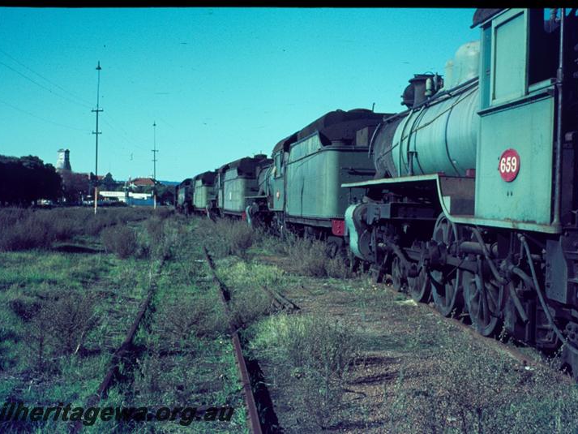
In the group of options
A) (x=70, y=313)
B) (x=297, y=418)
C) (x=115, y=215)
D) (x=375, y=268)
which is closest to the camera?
(x=297, y=418)

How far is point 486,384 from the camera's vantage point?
13.6 feet

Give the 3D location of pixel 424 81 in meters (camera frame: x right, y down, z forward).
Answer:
(2.48, -2.48, 10.06)

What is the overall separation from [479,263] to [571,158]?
193 centimetres

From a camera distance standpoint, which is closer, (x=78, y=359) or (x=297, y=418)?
(x=297, y=418)

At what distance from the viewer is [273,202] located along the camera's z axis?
2006 cm

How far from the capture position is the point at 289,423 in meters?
4.14

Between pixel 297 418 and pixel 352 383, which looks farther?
pixel 352 383

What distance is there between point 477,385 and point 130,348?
376 centimetres

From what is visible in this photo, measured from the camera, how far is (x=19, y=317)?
7489 millimetres

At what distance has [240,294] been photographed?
9.55 metres

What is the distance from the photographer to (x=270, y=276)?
464 inches

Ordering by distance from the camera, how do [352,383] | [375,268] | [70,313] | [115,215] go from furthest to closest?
[115,215] > [375,268] > [70,313] > [352,383]

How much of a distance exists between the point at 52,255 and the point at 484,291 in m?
13.1

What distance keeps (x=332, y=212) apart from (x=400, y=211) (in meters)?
3.59

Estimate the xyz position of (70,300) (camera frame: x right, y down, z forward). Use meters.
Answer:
(-2.55, 0.98, 6.43)

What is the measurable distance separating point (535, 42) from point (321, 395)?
3.68 m

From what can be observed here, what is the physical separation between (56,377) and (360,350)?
312cm

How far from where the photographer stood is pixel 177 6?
11.8 feet

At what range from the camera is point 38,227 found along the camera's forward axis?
17768mm

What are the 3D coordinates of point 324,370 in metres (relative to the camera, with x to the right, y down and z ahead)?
(0.33, 1.43, 5.14)

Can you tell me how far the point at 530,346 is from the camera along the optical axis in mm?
5916

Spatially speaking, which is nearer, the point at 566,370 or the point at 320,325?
the point at 566,370
